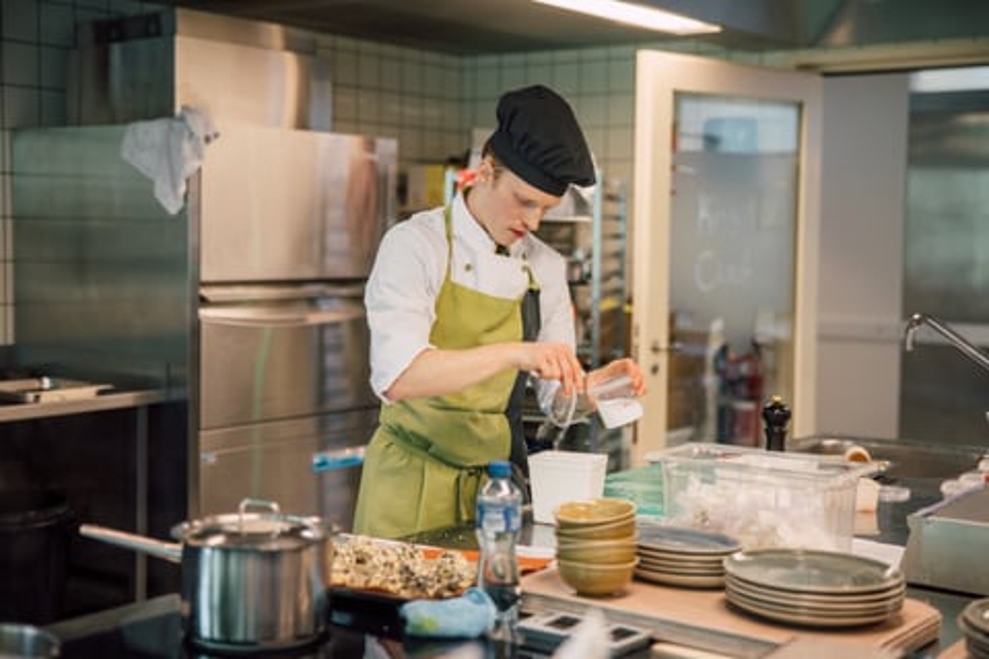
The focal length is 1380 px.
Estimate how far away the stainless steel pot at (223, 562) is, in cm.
188.2
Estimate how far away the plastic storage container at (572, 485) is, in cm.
268.9
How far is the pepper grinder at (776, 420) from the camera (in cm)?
324.0
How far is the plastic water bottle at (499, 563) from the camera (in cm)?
208.8
